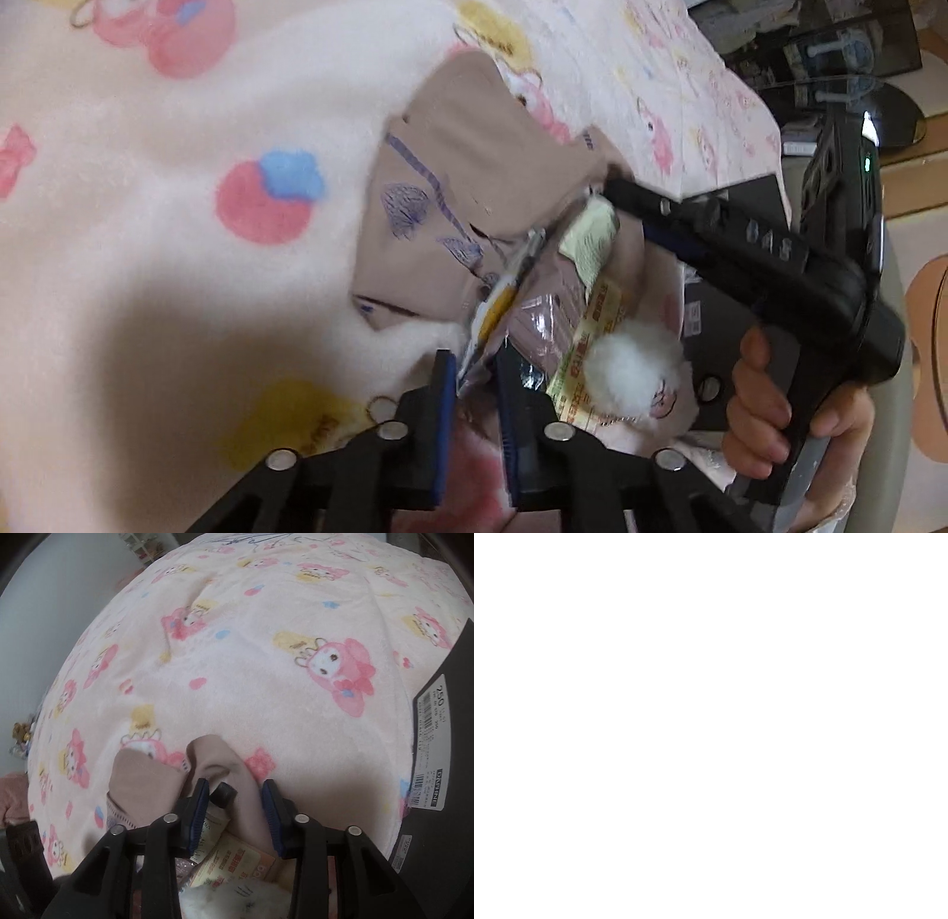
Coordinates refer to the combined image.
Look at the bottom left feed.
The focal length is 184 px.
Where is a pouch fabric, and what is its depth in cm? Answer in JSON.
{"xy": [237, 768], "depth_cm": 12.0}
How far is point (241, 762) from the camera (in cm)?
12.3
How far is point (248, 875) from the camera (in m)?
0.103
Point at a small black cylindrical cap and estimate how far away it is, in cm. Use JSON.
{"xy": [224, 794], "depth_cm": 11.9}
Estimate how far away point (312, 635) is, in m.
0.149
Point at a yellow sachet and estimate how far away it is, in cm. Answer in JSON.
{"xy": [237, 863], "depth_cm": 10.8}
